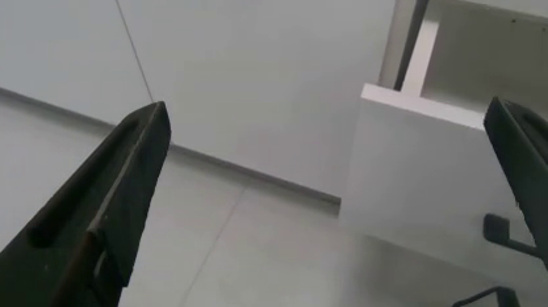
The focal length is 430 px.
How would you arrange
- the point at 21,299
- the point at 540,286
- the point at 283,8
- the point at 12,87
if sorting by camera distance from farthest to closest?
the point at 12,87, the point at 283,8, the point at 540,286, the point at 21,299

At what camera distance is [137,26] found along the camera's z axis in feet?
2.09

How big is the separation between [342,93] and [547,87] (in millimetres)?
295

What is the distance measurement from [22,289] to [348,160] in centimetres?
62.9

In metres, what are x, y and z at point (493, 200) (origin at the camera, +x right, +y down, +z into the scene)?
(0.195, 0.042, 0.372)

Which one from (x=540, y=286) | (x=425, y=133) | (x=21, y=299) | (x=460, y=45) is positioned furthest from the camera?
(x=460, y=45)

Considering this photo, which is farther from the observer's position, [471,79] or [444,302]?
[444,302]

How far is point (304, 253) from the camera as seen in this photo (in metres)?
0.81

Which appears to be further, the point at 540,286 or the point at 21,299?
the point at 540,286

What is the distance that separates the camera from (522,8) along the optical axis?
15.73 inches

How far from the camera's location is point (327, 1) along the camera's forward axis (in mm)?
483

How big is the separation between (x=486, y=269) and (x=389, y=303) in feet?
1.06

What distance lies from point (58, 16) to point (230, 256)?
505 millimetres

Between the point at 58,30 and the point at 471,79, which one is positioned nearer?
the point at 471,79

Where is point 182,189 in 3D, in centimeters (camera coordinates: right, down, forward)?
(-19.2, 7.4, 90.1)

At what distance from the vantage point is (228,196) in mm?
885

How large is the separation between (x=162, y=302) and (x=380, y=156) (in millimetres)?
549

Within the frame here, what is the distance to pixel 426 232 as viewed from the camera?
0.45 metres

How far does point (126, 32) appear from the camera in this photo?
0.65m

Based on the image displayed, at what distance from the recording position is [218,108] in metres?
0.71

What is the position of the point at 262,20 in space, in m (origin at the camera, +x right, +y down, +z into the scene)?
(-0.016, -0.170, 0.539)

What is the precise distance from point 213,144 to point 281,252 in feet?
0.78

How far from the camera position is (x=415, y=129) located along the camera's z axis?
1.138ft
